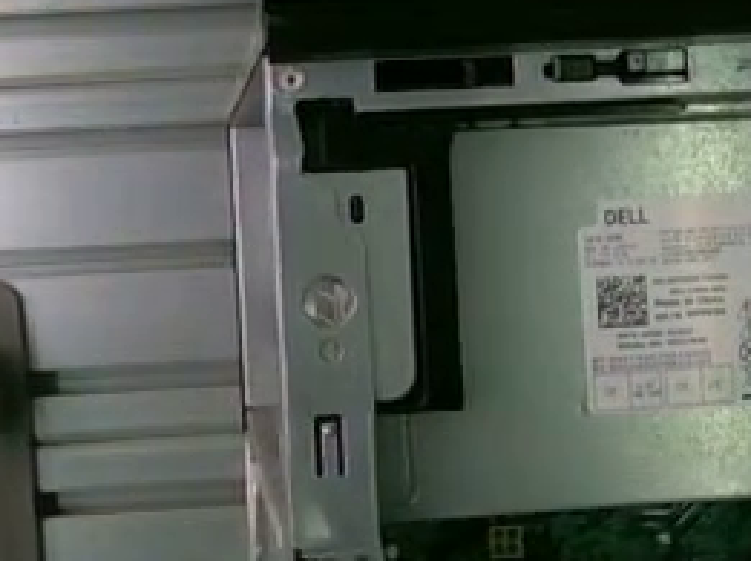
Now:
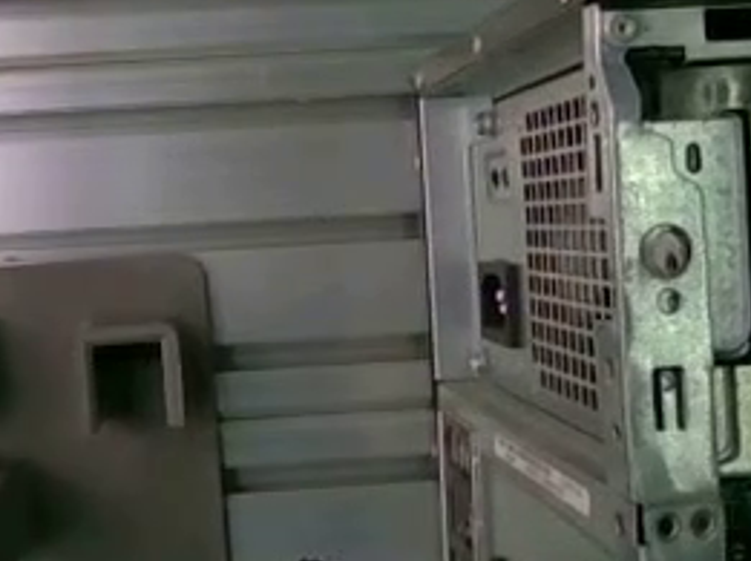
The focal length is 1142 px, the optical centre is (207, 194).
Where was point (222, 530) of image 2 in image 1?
[37, 554]
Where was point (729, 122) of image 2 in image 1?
[393, 173]
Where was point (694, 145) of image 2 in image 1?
[357, 196]
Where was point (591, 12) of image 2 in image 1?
[267, 64]
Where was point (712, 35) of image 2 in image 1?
[381, 87]
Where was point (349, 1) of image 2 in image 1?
[168, 31]
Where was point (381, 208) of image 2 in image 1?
[201, 235]
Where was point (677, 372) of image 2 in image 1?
[337, 420]
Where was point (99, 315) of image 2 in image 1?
out of view
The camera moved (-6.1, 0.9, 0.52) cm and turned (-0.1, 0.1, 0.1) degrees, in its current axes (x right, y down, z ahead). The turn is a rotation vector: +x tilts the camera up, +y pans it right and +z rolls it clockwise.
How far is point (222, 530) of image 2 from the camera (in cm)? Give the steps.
Same point in image 1: (37, 554)
Lens distortion: small
Without the rotation = (37, 554) rotated by (0.1, -0.1, -0.1) degrees = (36, 552)
Shift in x = 36 - 222 = -186 px
Pixels from centre = 36 - 207 = -171 px
Depth = (focal length * move right - pixels from centre * move ahead) / shift = (1142 * (-6.1) - (-171) * 0.52) / (-186) = (-6966.2 - (-88.92)) / (-186) = -6877.28 / (-186) = 37.0 cm
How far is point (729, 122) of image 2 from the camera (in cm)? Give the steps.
Same point in image 1: (393, 173)
Lens distortion: small
Without the rotation = (393, 173) rotated by (0.1, -0.1, -0.1) degrees = (391, 171)
Shift in x = 391 - 729 = -338 px
Pixels from centre = 391 - 207 = 184 px
Depth = (focal length * move right - pixels from centre * move ahead) / shift = (1142 * (-6.1) - 184 * 0.52) / (-338) = (-6966.2 - 95.68) / (-338) = -7061.88 / (-338) = 20.9 cm
